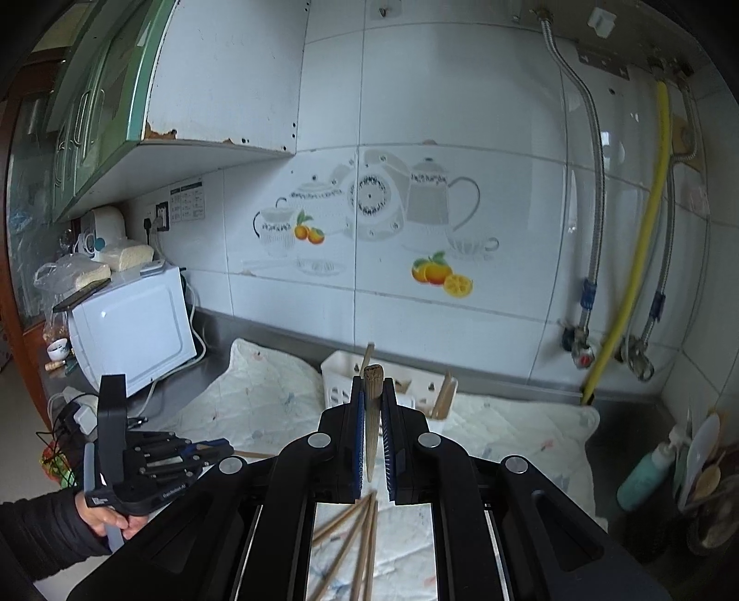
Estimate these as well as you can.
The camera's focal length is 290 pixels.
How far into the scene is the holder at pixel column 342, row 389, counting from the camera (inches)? I'd say 16 in.
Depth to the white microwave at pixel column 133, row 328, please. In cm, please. Depth: 47 cm.
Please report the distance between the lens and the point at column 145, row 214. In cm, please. It's about 69 cm away.
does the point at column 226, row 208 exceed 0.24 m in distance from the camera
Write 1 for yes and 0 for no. 1
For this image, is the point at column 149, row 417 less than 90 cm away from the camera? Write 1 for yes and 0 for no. 1
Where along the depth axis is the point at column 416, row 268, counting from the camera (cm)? Maybe 45 cm.
